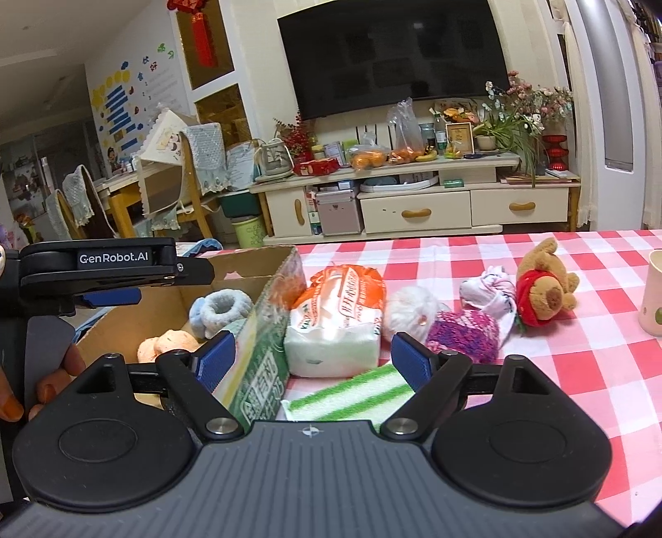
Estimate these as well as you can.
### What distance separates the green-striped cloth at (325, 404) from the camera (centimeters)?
Approx. 22.7 cm.

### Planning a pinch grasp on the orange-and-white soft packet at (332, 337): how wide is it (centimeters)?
Approx. 8.9 cm.

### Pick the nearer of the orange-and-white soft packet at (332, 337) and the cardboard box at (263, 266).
The orange-and-white soft packet.

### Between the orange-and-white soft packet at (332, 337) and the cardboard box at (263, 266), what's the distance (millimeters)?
Approx. 155 mm.

